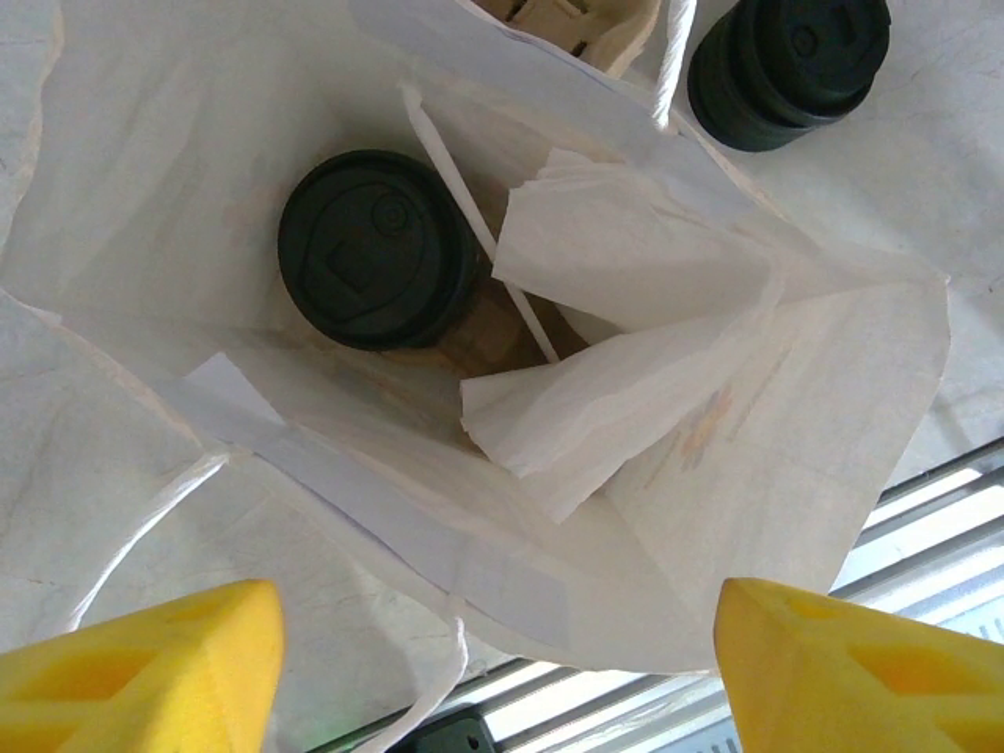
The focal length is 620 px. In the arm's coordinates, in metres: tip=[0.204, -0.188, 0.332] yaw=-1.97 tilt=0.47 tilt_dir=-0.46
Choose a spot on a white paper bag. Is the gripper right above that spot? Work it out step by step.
White paper bag: at (190, 110)
Where the gripper would land: (484, 460)
Offset right in the image ≈ -0.095 m
Offset up in the image ≈ 0.124 m
Image right, in the arm's axes = (cos(yaw), sin(yaw)) = (cos(-1.97), sin(-1.97)) = (-0.389, -0.921)
Image up, in the arm's axes = (-sin(yaw), cos(yaw)) = (0.921, -0.389)
Move = offset right × image right + offset up × image up = -0.095 × (-0.389, -0.921) + 0.124 × (0.921, -0.389) = (0.151, 0.039) m
Goal = tip + move = (0.204, -0.188) + (0.151, 0.039) = (0.355, -0.149) m
Distance to move = √(0.151² + 0.039²) = 0.156 m
Lined up (within 0.02 m)? 0.156 ≥ 0.02, so no
